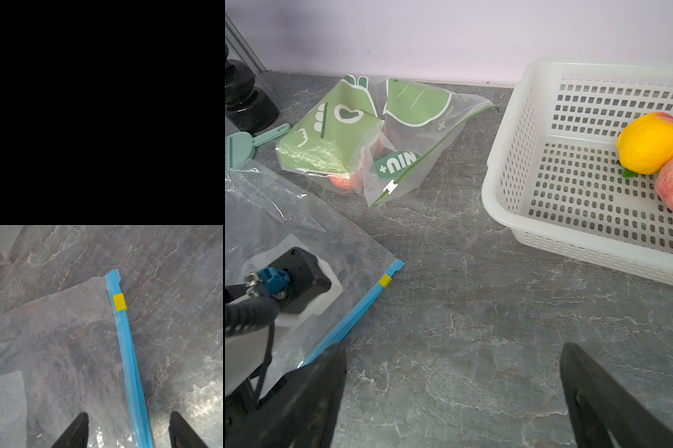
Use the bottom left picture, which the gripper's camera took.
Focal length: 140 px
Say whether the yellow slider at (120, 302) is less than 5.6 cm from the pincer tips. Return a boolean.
false

